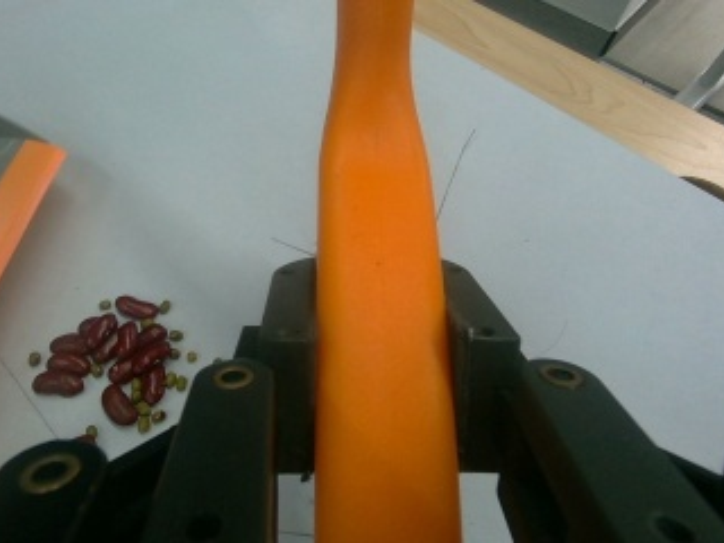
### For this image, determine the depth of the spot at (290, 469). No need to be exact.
~8 cm

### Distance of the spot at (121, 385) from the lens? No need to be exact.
~17 cm

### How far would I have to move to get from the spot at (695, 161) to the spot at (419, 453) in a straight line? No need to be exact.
~33 cm

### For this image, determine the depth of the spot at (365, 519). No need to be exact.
~7 cm

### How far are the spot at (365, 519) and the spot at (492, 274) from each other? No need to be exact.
~17 cm

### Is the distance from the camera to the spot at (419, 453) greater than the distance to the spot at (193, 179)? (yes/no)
No

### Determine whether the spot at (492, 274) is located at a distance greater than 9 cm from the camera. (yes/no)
Yes

